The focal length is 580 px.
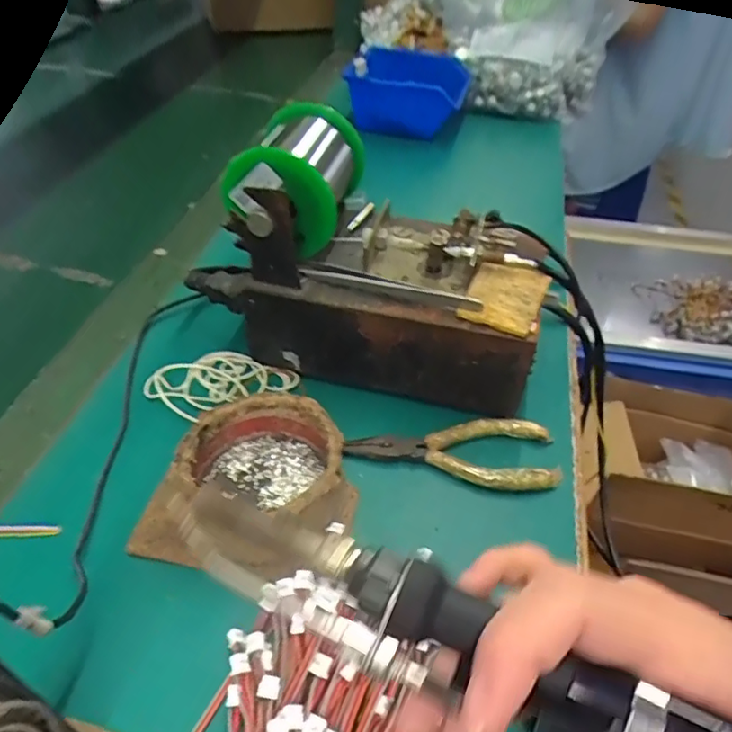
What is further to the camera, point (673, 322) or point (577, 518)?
point (673, 322)

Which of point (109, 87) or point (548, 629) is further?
point (109, 87)

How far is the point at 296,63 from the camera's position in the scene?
87.0 cm

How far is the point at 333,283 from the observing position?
1.149 feet

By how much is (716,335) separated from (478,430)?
2.836 feet

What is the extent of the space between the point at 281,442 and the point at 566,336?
22.4 cm

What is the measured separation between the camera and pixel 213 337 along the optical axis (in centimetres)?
42.0

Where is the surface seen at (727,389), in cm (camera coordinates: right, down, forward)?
(62.1, 4.1, 99.1)

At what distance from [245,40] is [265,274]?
2.279 ft

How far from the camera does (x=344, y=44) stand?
837 mm

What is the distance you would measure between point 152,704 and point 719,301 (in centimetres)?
114.7

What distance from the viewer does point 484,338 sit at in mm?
327

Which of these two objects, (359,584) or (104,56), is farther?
(104,56)

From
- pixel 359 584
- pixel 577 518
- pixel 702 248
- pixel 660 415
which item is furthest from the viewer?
pixel 702 248

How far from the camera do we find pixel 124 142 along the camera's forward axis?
2.805 ft

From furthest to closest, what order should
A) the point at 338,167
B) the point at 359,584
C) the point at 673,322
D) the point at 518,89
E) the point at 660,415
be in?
the point at 673,322
the point at 660,415
the point at 518,89
the point at 338,167
the point at 359,584

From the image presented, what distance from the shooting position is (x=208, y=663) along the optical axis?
0.909 feet

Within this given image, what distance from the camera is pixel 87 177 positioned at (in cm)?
90.6

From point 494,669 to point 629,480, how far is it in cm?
66.7

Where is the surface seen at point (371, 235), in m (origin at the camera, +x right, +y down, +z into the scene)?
(0.004, -0.080, 0.355)

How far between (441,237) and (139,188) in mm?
687

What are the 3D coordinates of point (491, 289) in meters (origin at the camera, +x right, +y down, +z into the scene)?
(0.074, -0.045, 0.341)

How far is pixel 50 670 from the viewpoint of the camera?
9.65 inches
